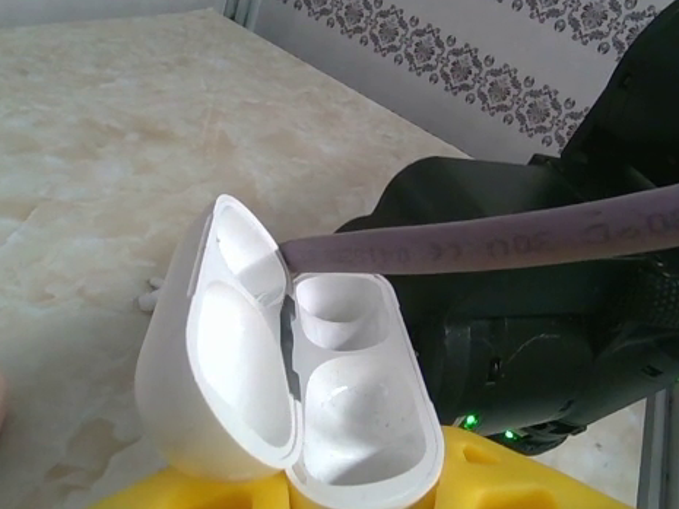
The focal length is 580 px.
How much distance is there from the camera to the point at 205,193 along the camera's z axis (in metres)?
0.49

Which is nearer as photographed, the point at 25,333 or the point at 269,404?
the point at 269,404

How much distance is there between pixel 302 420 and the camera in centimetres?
7.8

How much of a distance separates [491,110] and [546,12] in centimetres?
13.9

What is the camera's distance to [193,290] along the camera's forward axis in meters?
0.07

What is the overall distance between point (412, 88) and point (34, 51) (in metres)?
0.48

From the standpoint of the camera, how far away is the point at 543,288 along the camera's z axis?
12.3cm

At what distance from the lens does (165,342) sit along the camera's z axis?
0.224 ft

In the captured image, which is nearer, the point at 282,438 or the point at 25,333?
the point at 282,438

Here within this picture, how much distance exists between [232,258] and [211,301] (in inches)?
0.84

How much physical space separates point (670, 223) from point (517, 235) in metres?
0.02

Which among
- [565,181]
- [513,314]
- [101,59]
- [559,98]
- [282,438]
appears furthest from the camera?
[559,98]

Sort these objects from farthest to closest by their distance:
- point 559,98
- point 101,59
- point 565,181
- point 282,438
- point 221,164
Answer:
point 559,98, point 101,59, point 221,164, point 565,181, point 282,438

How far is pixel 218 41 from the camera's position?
0.76m

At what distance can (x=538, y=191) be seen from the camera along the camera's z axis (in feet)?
0.46

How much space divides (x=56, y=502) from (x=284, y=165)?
368 mm

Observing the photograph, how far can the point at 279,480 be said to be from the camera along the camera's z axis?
0.232 ft

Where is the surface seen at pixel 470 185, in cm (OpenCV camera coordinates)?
(2.9, -1.5, 12.6)

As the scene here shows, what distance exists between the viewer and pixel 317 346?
0.305 ft

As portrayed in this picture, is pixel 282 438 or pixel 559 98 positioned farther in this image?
pixel 559 98

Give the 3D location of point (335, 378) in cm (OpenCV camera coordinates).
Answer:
(-0.1, 1.9, 8.7)

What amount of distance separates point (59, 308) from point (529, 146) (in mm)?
629

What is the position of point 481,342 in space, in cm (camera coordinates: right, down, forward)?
(3.0, 1.9, 12.2)
